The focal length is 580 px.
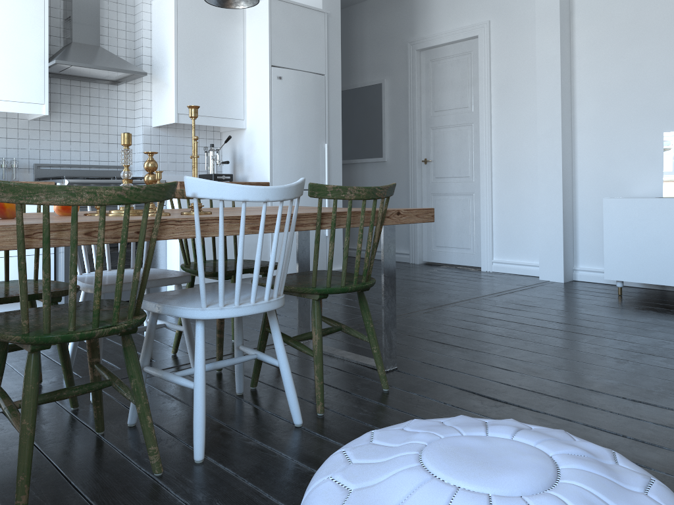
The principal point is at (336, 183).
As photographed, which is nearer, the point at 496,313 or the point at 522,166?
the point at 496,313

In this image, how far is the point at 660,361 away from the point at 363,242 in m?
4.48

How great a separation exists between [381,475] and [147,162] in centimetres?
171

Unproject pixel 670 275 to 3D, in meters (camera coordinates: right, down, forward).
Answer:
(2.31, 0.64, 4.02)

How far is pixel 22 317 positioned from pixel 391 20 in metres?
5.85

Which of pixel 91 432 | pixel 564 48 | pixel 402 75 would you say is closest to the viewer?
pixel 91 432

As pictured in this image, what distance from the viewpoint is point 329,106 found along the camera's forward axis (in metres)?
5.14

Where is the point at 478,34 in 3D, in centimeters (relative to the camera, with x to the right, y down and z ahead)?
(141, -149, 579)

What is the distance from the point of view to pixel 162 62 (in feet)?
14.9

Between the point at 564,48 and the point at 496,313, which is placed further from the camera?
the point at 564,48

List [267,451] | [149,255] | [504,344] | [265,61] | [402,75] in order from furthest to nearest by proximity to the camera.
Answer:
[402,75] > [265,61] > [504,344] > [267,451] > [149,255]

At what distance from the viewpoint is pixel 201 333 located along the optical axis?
179cm

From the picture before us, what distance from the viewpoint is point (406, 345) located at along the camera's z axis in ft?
9.78

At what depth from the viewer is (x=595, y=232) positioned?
4.96m

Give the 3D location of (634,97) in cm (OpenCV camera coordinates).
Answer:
(243, -70, 473)

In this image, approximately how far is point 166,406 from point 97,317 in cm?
81

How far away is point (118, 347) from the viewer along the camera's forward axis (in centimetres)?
299

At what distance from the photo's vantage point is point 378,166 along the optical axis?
6.81 meters

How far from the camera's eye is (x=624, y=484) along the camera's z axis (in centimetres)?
84

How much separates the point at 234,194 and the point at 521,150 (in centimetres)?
428

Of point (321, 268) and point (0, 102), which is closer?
point (0, 102)

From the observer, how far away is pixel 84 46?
13.8 ft

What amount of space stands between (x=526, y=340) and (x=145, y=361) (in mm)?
1988
